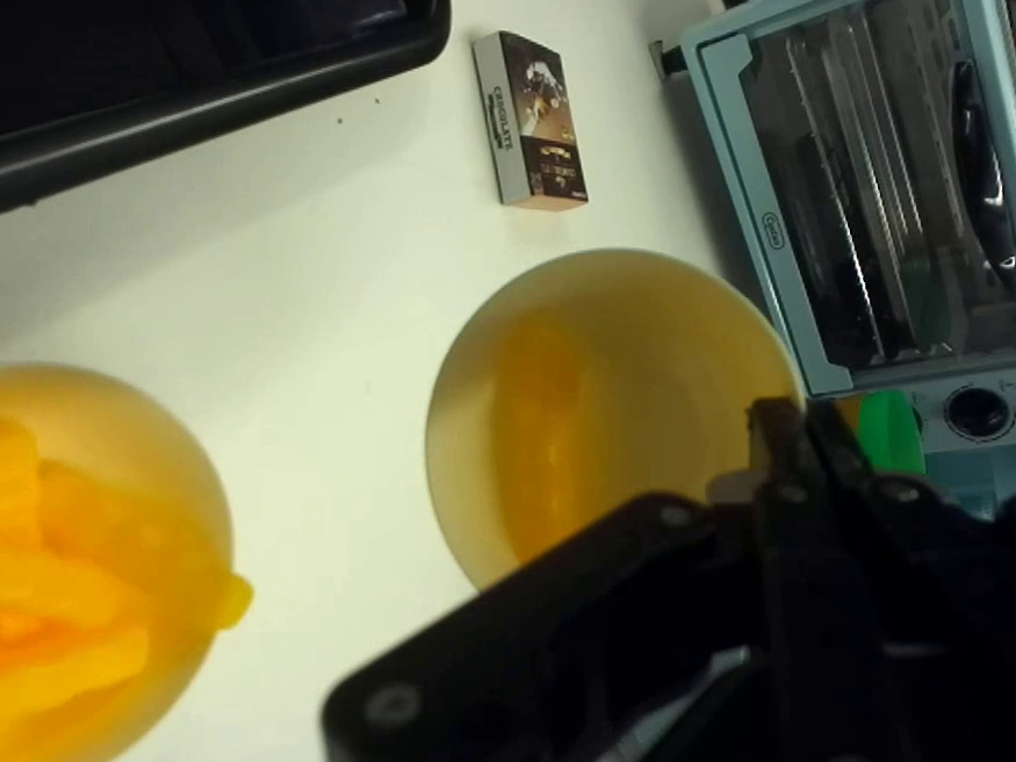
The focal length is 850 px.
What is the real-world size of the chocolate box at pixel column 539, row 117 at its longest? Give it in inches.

Approx. 3.2 inches

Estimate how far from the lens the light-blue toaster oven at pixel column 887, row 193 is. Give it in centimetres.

Approx. 56.2 centimetres

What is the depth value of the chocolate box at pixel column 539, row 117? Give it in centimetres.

Approx. 39.4 centimetres

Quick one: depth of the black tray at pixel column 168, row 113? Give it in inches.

Approx. 9.0 inches

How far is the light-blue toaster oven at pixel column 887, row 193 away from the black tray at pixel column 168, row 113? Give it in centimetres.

Approx. 44.5 centimetres

